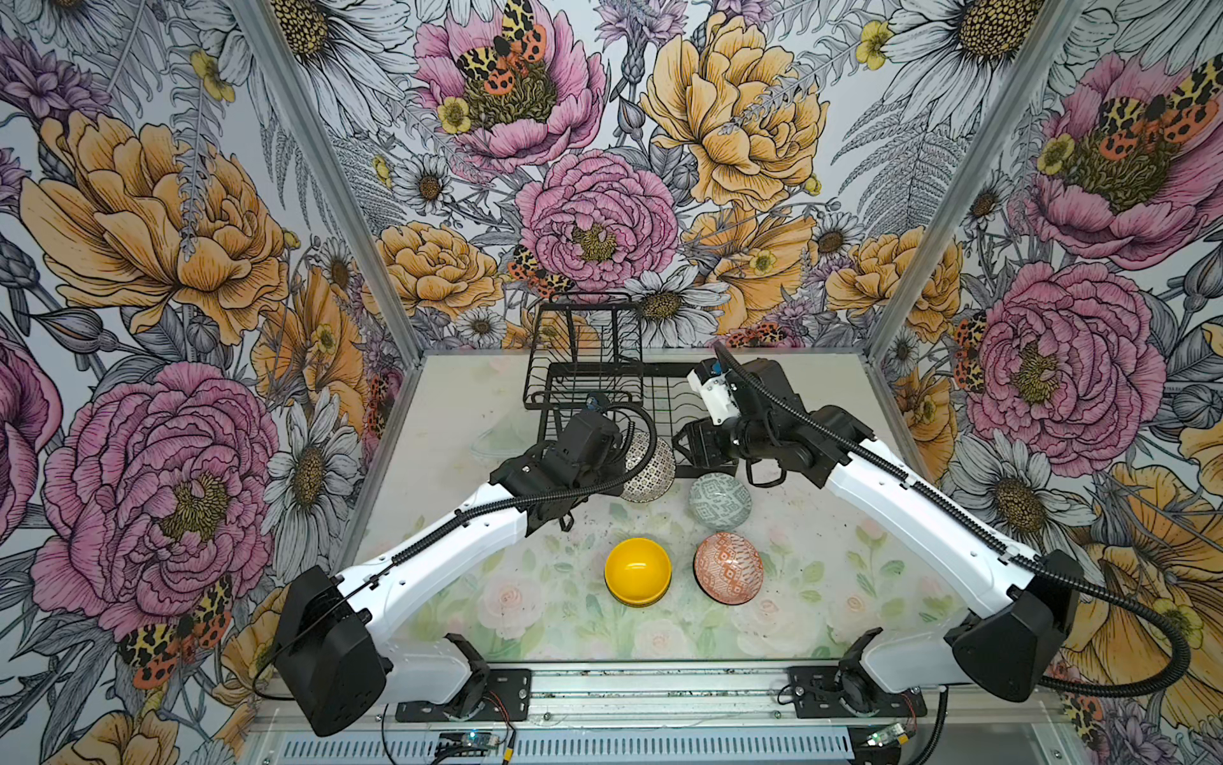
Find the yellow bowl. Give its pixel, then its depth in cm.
(639, 570), 84.1 cm
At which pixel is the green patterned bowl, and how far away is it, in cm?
(720, 502), 95.8 cm
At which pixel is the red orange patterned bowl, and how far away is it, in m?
(728, 568), 0.864 m
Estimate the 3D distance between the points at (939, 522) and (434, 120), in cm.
96.1
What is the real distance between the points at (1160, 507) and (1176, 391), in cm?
14.9
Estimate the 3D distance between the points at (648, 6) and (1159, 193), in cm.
73.7
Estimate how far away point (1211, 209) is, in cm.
55.9
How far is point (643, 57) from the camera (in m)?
0.790
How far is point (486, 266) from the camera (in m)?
1.088
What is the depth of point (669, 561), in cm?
88.5
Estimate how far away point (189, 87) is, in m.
0.630
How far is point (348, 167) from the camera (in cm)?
91.3
